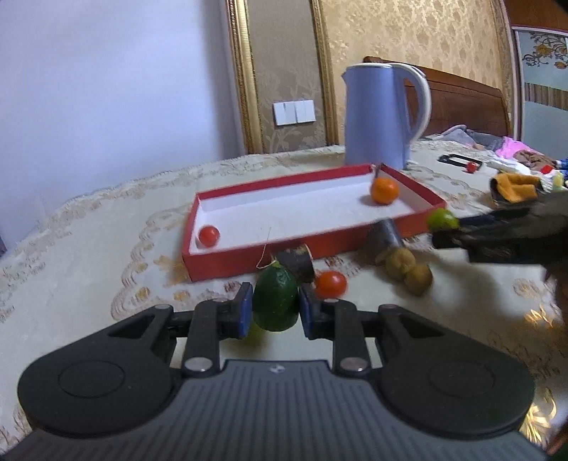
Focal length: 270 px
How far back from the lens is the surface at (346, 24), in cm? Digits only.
95.1

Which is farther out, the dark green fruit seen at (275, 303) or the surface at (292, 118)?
surface at (292, 118)

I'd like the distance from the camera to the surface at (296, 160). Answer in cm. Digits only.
64.5

